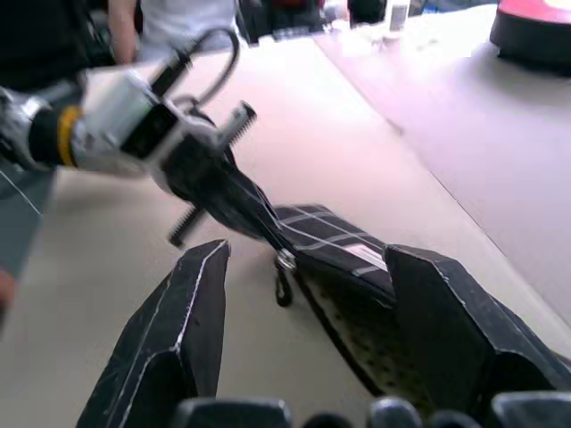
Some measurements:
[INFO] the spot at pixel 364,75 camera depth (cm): 53.9
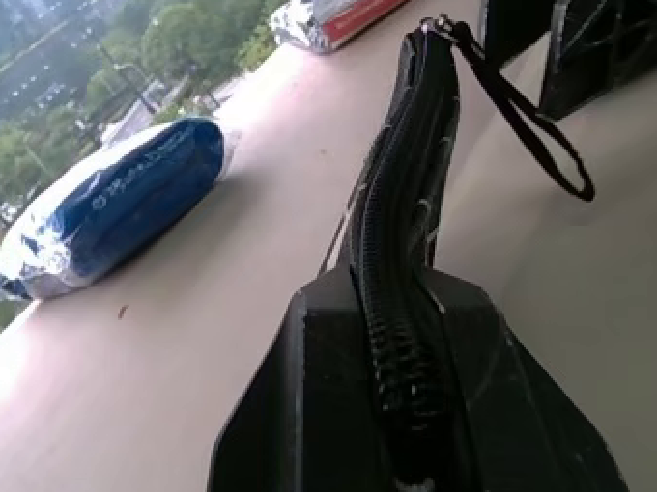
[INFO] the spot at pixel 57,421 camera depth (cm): 36.7
